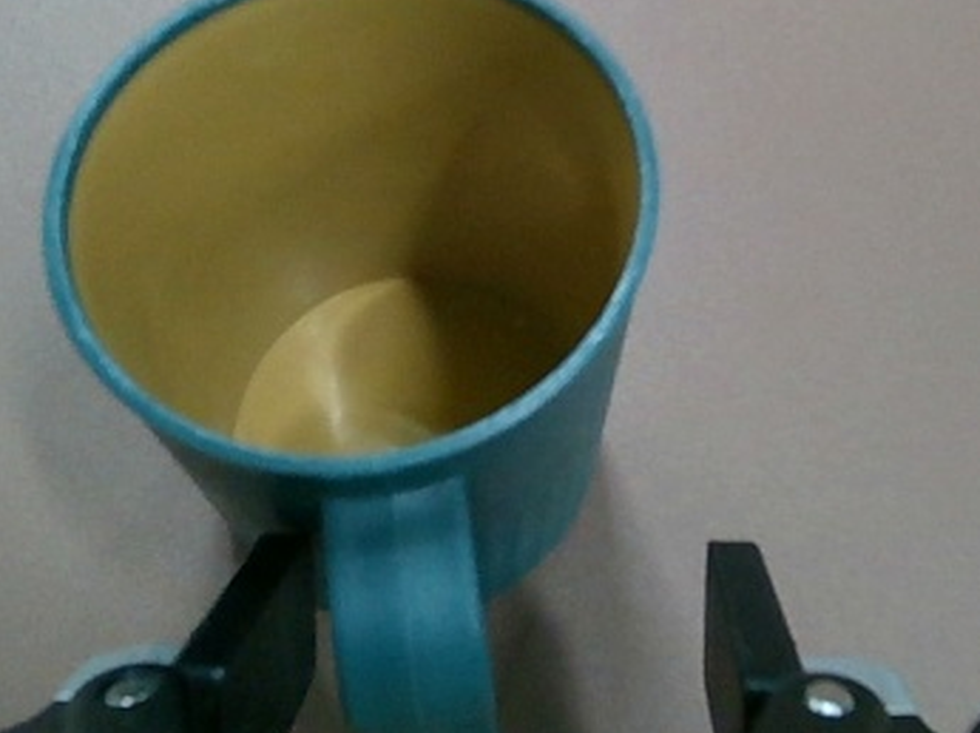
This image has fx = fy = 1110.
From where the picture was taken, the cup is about 205 millimetres away.
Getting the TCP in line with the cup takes 32 millimetres to the left and 59 millimetres up.
